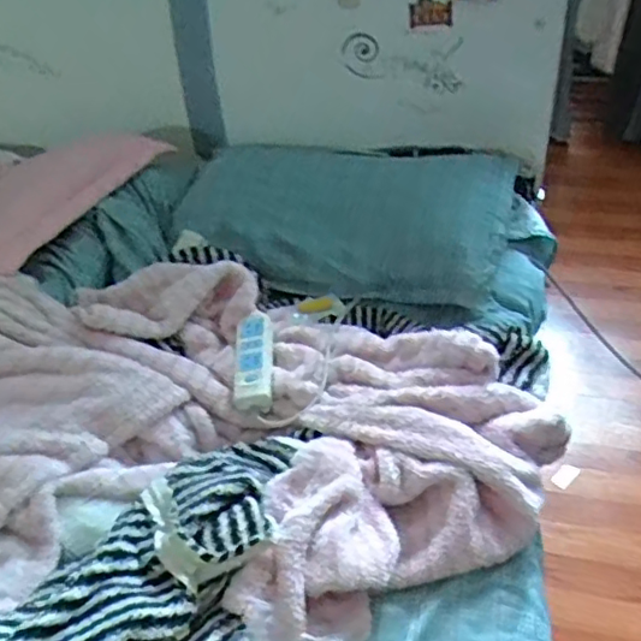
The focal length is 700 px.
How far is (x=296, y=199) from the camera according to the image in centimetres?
119.6

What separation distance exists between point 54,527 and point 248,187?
25.00 inches

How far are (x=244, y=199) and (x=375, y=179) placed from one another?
0.757 ft

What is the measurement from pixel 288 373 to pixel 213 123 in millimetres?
713

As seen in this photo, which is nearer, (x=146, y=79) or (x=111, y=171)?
(x=111, y=171)

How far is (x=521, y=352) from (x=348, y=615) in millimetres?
464

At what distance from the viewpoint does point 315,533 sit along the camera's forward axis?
0.784 meters

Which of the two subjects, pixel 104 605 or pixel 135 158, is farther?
pixel 135 158

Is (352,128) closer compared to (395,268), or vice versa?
(395,268)

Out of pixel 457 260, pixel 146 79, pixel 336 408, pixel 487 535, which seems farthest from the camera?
pixel 146 79

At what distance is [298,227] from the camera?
1186mm

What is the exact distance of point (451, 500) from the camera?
0.834 metres

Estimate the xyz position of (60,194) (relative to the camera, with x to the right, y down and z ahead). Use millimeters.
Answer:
(-467, -227, 1256)

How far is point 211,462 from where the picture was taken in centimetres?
87.3

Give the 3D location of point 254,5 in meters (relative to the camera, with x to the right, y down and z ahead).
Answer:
(-0.126, -0.602, 1.319)

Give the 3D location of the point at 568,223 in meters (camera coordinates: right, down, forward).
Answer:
(0.724, -0.285, 2.015)

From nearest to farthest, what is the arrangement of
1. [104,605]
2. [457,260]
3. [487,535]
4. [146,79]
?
1. [104,605]
2. [487,535]
3. [457,260]
4. [146,79]

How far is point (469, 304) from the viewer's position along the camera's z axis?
1.117m

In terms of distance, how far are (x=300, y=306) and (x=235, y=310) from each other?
0.128 metres

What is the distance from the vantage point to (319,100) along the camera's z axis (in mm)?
1454

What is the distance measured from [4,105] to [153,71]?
0.390 metres

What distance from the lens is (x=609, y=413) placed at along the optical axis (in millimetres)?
1589

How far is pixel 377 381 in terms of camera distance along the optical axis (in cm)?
96.2
